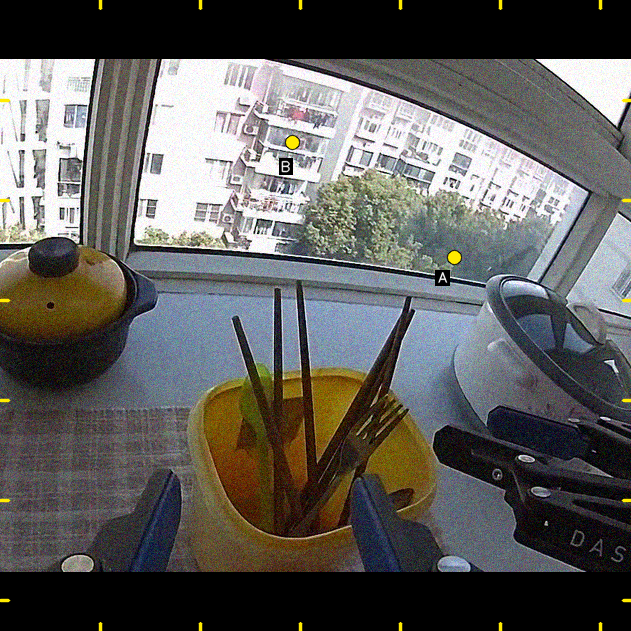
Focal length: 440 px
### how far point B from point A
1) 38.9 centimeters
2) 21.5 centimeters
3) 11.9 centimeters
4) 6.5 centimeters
1) 38.9 centimeters

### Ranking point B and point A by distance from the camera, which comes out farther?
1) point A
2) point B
1) point A

